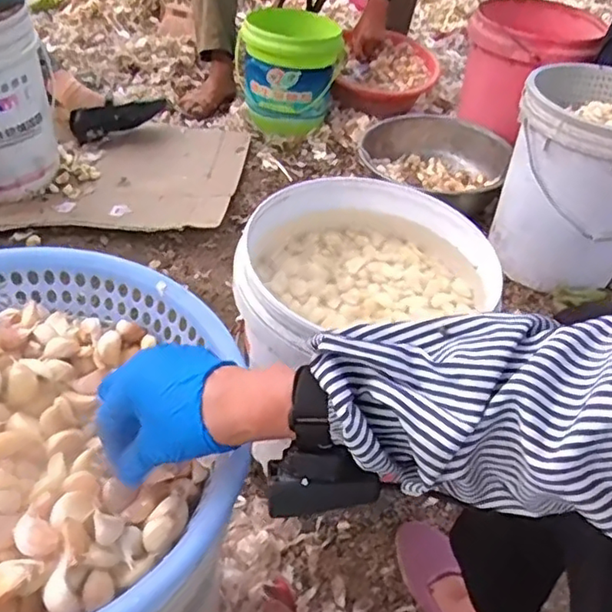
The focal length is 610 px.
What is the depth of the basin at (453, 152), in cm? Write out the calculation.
Edges: (367, 129), (502, 186)
Real span ≈ 37.9 cm
Span in the image = √((502 - 367)² + (186 - 129)²) = 147 px
Depth = focal length · real span / span in the image = 610 · 37.9 / 147 = 157.3 cm
